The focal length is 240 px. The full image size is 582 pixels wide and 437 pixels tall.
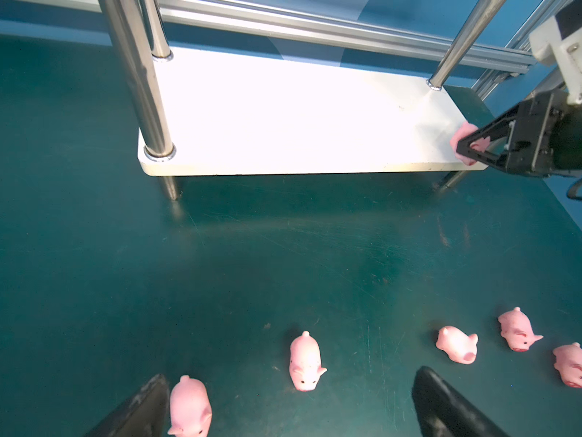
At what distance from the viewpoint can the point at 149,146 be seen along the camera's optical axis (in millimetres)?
239

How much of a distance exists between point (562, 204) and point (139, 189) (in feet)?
2.549

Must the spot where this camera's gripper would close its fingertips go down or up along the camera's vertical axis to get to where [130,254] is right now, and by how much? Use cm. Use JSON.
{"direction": "up", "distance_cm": 2.2}

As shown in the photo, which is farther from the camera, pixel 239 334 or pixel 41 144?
pixel 41 144

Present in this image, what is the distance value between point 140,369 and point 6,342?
0.367 feet

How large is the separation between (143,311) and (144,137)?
0.155 meters

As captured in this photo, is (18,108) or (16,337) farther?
(18,108)

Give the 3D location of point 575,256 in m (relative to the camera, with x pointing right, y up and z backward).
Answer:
(0.501, -0.063, -0.432)

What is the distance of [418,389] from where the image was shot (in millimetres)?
84

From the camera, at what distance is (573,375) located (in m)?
0.292

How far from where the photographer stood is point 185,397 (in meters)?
0.188

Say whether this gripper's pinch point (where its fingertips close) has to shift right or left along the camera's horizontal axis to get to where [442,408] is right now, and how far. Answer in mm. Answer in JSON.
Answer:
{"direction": "right", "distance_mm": 48}

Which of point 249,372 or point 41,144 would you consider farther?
point 41,144

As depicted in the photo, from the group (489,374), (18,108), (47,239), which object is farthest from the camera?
(18,108)

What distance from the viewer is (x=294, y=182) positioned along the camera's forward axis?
14.18 inches

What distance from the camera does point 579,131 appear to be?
222 millimetres

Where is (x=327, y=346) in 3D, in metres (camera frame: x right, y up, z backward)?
(0.039, -0.131, -0.257)

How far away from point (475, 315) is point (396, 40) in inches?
17.78

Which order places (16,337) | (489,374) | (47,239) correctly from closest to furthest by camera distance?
(16,337), (47,239), (489,374)

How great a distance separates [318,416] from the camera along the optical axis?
222 mm

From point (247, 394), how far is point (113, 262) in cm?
18.5

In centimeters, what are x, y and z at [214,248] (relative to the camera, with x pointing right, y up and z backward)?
(-9.0, -3.4, -28.3)

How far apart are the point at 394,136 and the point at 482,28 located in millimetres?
201

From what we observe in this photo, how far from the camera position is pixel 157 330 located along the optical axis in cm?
22.8

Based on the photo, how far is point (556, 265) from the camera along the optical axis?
0.409m

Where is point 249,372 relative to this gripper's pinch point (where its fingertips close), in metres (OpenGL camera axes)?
(-0.039, -0.082, -0.139)

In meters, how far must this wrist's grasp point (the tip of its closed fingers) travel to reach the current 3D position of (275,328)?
0.174
